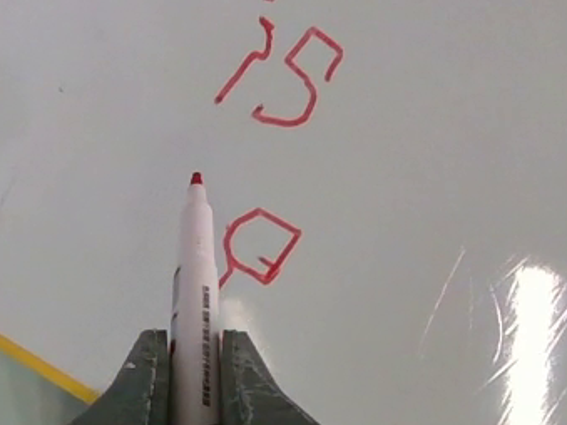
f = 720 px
[request] The surface at column 495, row 169 is how far from the camera?
a. 317 millimeters b. 623 millimeters
[reply] a
[request] Compute the depth of the surface at column 444, row 39 in camera coordinates.
a. 307 millimeters b. 164 millimeters c. 574 millimeters
[reply] a
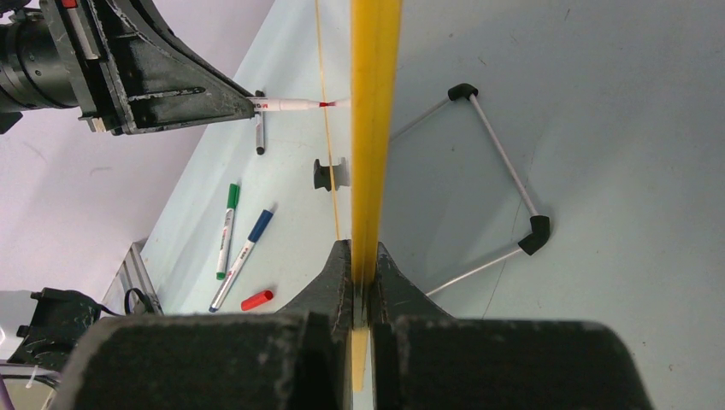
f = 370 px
[request] The surface at column 456, row 81 is how far from the camera?
a. 86 millimeters b. 318 millimeters c. 165 millimeters d. 611 millimeters
[reply] b
[request] Compute the depth of the surface at column 612, row 293 in camera coordinates.
a. 120 millimeters b. 189 millimeters
[reply] b
